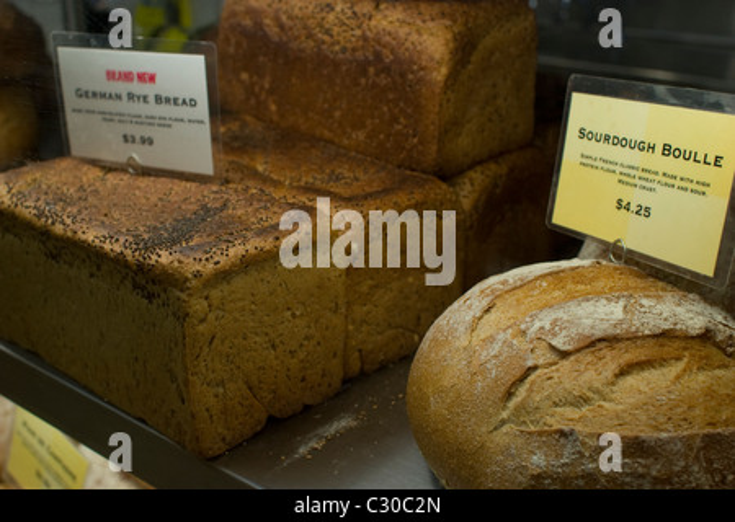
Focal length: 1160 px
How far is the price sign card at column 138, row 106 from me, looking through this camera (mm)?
Somewhere near 749 mm.
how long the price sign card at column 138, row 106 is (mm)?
111 mm, roughly.
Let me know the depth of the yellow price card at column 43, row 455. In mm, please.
Its depth is about 954 mm.
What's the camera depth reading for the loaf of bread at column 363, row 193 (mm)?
Close to 746 mm.
